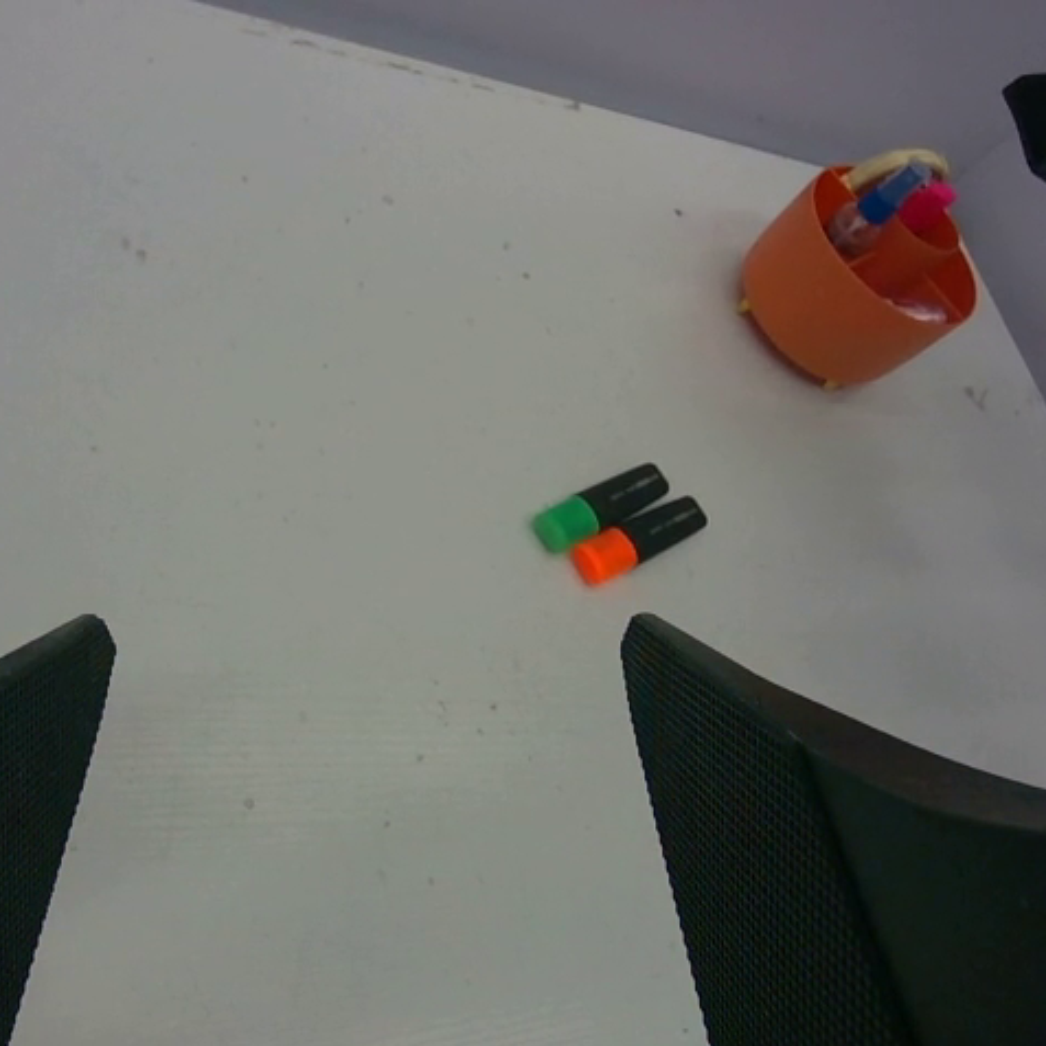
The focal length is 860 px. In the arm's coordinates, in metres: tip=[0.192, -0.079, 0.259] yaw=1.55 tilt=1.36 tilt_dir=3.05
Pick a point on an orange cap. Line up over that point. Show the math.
Orange cap: pixel (601, 558)
Going straight down, the gripper lands at: (182, 870)
Gap right in the picture: about 0.212 m
Gap up in the picture: about 0.176 m
Picture right, in the arm's axes = (cos(yaw), sin(yaw)) = (cos(1.55), sin(1.55)) = (0.021, 1.000)
Picture up, in the arm's axes = (-sin(yaw), cos(yaw)) = (-1.000, 0.021)
Move = gap right * picture right + gap up * picture up = 0.212 * (0.021, 1.000) + 0.176 * (-1.000, 0.021) = (-0.172, 0.216) m
New position = tip + move = (0.192, -0.079) + (-0.172, 0.216) = (0.020, 0.137) m
Distance to move = sqrt((-0.172)^2 + 0.216^2) = 0.276 m
Already lined up (within 0.02 m)? 0.276 >= 0.02, so no
